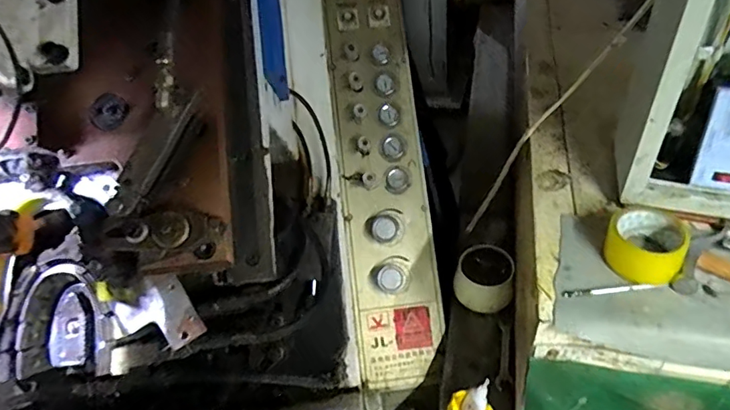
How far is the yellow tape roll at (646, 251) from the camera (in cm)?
64.9
